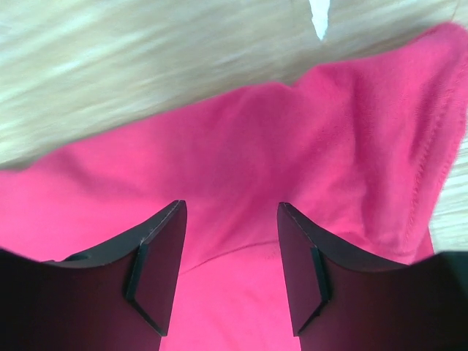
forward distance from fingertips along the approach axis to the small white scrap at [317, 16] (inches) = 2.5
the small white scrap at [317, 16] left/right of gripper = right
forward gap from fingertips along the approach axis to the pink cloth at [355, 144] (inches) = 0.9
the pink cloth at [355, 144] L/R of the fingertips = right
